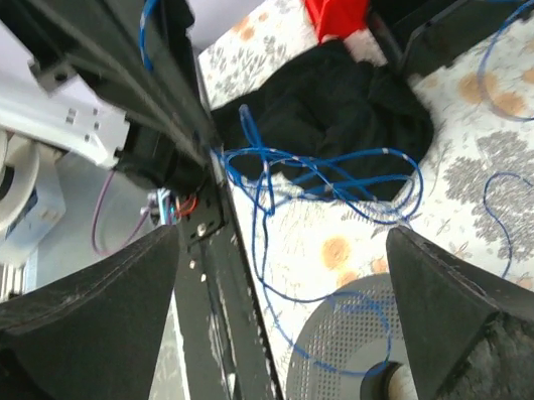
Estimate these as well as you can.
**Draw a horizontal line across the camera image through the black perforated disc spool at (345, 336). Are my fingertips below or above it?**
Above

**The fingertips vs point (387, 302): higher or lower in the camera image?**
Higher

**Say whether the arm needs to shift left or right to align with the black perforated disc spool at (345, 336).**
Right

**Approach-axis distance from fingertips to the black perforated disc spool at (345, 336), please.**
Around 0.059 metres

